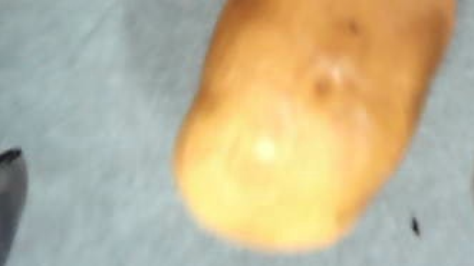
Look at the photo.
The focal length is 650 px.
Point the gripper at the potato @ 318,78: going by the camera picture, up or down?
up
Find the left/right offset of the potato @ 318,78 relative to the tips of the gripper. (Unit: millimeters) Just the number. Use signs: + is right.
+13
The potato @ 318,78: still ahead of the fingertips after they advance 43 mm in the direction they face? True or false?
False.
